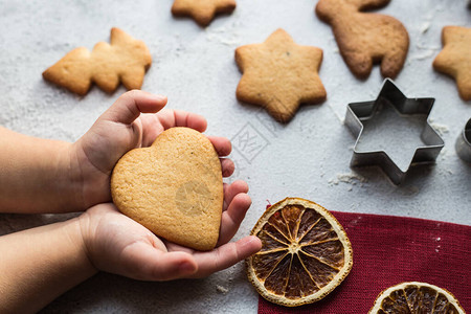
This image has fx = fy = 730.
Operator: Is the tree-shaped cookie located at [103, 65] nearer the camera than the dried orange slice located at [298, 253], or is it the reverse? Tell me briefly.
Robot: Pretty sure it's the dried orange slice.
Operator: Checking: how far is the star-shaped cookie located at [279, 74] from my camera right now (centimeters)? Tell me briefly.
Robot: Around 51.1 cm.
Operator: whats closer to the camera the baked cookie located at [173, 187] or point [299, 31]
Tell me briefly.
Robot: Looks like the baked cookie located at [173, 187].
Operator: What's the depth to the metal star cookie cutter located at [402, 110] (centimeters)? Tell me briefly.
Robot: I'd say 50.7 cm.
